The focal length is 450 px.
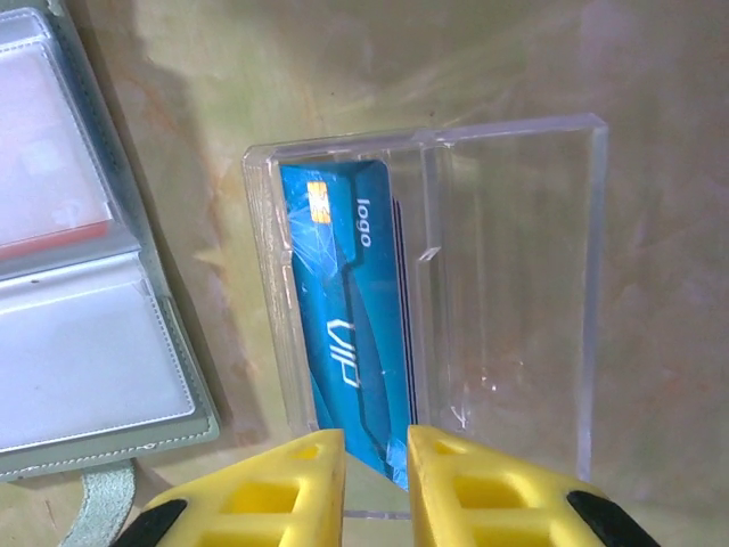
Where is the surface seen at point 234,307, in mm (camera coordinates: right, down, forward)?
(-48, 12, 158)

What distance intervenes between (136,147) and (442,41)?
0.102 meters

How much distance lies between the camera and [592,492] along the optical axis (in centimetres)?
6.4

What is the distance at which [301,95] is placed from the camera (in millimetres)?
138

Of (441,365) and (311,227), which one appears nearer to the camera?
(311,227)

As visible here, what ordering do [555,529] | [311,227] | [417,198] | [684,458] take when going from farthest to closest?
[684,458], [417,198], [311,227], [555,529]

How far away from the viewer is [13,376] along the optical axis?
15.5 centimetres

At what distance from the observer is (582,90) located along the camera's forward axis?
13.9 centimetres

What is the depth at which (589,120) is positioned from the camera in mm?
141

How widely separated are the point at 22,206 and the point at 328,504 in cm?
13.7

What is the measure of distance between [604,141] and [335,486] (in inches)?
5.26

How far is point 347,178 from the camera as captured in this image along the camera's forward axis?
0.108 m

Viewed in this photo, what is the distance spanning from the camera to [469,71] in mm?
137

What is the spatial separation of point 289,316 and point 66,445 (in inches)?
3.86

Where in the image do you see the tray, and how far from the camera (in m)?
[512,285], 0.157 m

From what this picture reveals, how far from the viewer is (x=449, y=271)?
6.10 inches

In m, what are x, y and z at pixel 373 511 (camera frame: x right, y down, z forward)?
(0.002, 0.100, 0.185)

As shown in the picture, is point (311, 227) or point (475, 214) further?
point (475, 214)
